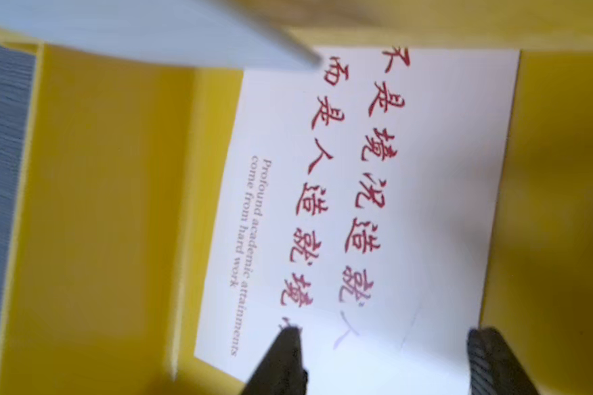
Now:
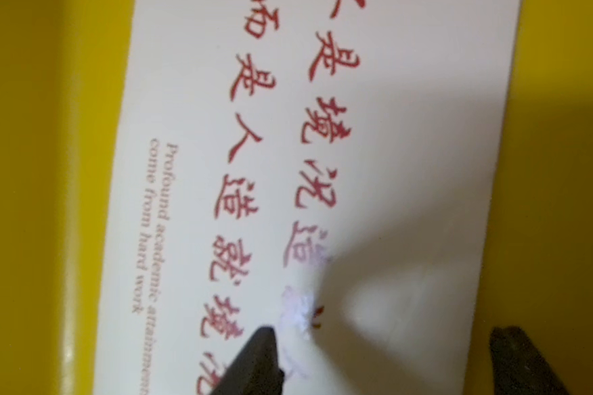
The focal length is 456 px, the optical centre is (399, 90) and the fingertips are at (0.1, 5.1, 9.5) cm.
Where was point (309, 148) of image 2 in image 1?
[366, 164]
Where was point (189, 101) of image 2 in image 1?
[281, 129]
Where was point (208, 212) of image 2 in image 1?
[291, 210]
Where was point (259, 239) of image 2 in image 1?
[328, 231]
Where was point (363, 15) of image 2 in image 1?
[408, 71]
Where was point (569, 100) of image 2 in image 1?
[548, 158]
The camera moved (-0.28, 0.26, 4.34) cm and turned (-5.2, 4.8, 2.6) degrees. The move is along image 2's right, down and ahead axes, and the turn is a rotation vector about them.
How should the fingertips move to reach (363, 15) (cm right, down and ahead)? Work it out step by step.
Match in image 1: (408, 71)
Lens distortion: small, but non-square pixels can throw off triangulation
Estimated depth ≈ 10.7 cm
Right of the camera ≈ -0.8 cm
Down from the camera ≈ -1.6 cm
Offset = (right, down, depth) - fingertips = (-0.8, -1.6, 10.7) - (0.1, 5.1, 9.5) = (-0.9, -6.7, 1.2) cm
If I closed now, would that point be between the fingertips? no
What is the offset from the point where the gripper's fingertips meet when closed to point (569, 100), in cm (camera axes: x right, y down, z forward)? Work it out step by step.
Match in image 1: (548, 158)
Lens distortion: small
Corrected for the turn = (548, 158) rotated by (5.2, -4.8, -2.6) degrees = (508, 109)
Shift in x = 508 - 569 = -61 px
Pixels from centre = 508 - 399 = 109 px
Depth = (focal length × move right - pixels from centre × move ahead) / shift = (456 × (-0.28) - 109 × 4.34) / (-61) = (-127.68 - 473.06) / (-61) = -600.74 / (-61) = 9.8 cm
Right of the camera = (x - centre x) × depth / focal length = (569 - 399) × 9.8 / 456 = 3.7 cm
Down from the camera = (y - centre y) × depth / focal length = (100 - 90) × 9.8 / 456 = 0.2 cm
Offset = (right, down, depth) - fingertips = (3.7, 0.2, 9.8) - (0.1, 5.1, 9.5) = (3.6, -4.9, 0.3) cm
If I closed now, would that point be between the fingertips? no
